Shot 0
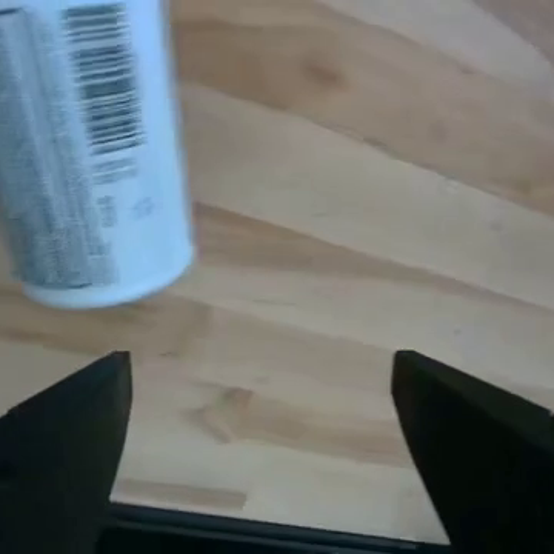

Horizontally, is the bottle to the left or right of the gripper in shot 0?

Left.

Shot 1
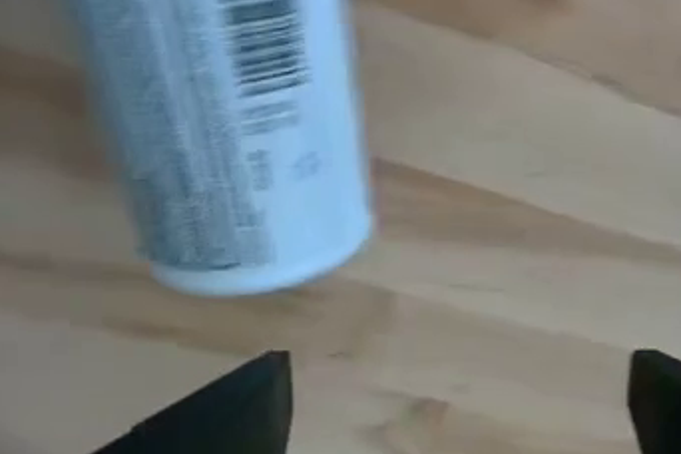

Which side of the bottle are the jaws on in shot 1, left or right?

Right.

